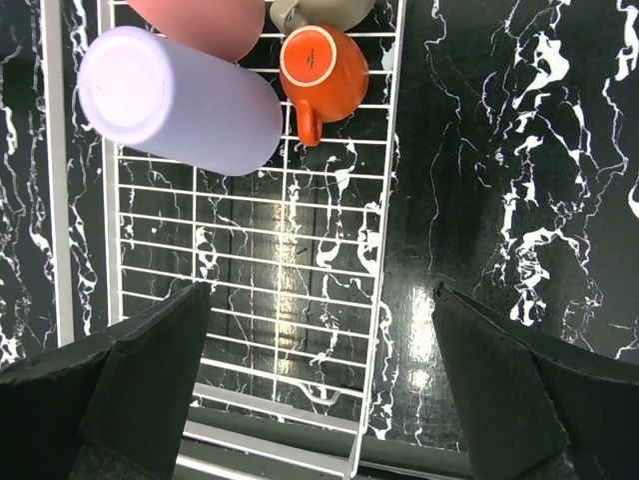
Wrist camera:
- Tell me where the pink tumbler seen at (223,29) is, measured from the fingertips: x, y, z in inches, camera axes x right, y forward, z up.
= (-2.7, 5.0, 6.8)
- What move, in inches along the camera axes (x right, y forward, z up), would bring the gripper's fingertips exactly to the beige-grey cup?
= (-1.0, 4.5, 6.8)
